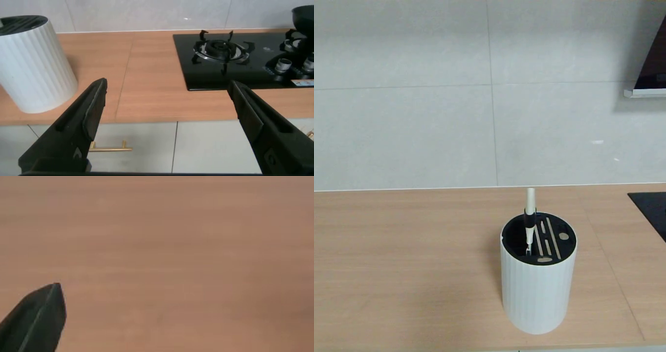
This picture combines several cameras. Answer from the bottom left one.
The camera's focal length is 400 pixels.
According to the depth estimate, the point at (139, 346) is 16.7 inches from the camera.
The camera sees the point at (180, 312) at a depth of 18.5 inches.
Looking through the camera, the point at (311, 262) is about 22.0 inches away.
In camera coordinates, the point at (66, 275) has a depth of 21.6 inches.
